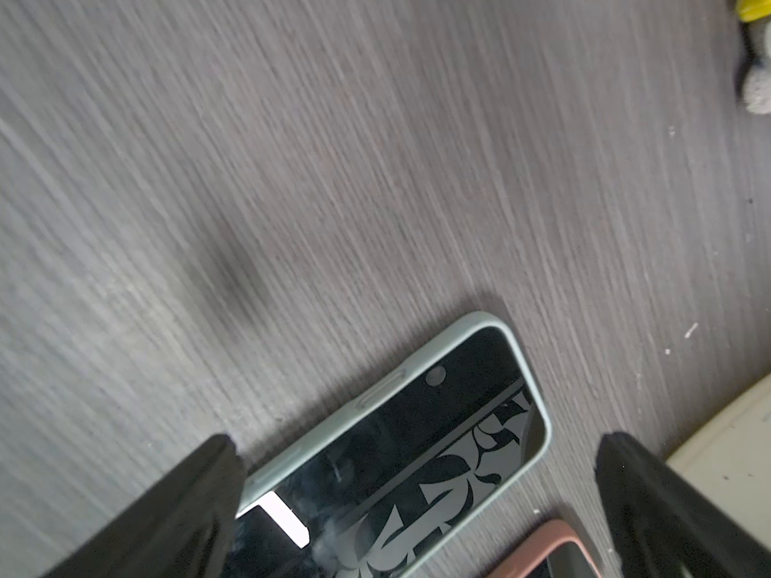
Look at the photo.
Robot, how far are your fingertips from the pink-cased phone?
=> about 14.2 cm
